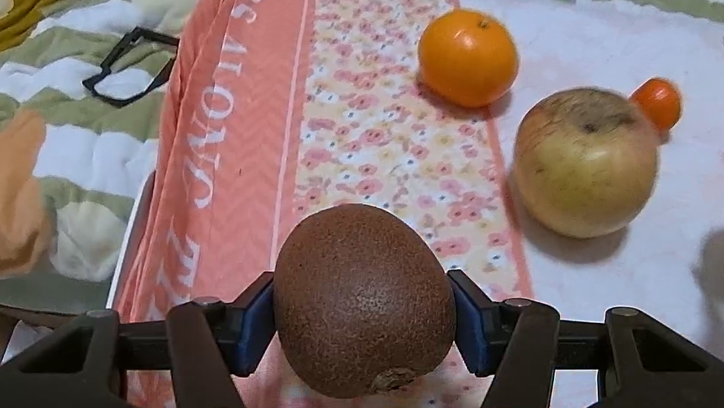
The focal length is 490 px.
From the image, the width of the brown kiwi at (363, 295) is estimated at 49 millimetres.
